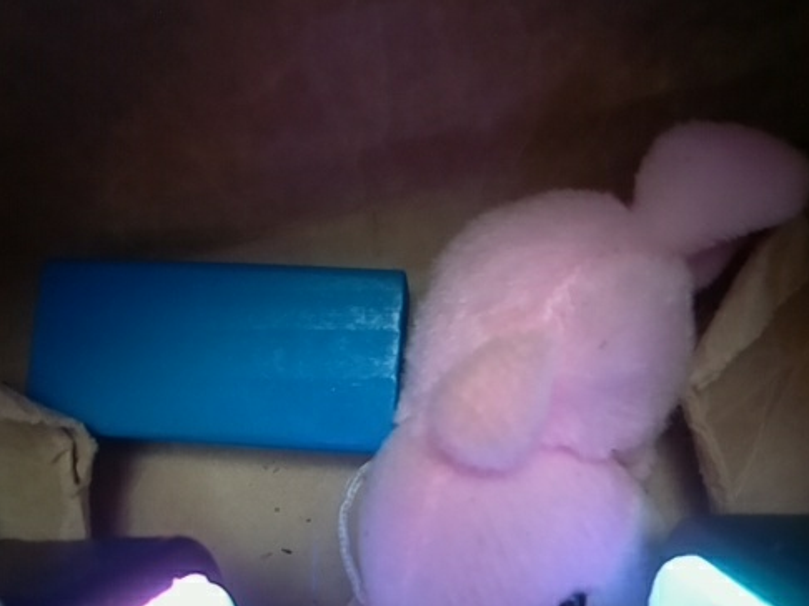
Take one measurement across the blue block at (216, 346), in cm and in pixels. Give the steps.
Physical span ≈ 2.7 cm
Edge pixels: (211, 444), (222, 263)
Apparent span = √((222 - 211)² + (444 - 263)²) = 181 px
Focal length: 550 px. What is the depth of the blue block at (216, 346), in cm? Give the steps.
Distance = focal length · physical span / apparent span = 550 · 2.7 / 181 = 8.2 cm
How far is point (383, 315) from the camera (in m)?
0.080
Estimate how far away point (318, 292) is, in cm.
8.1
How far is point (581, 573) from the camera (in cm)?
6.1
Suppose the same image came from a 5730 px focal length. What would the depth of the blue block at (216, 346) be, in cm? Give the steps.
Distance = focal length · physical span / apparent span = 5730 · 2.7 / 181 = 85.5 cm
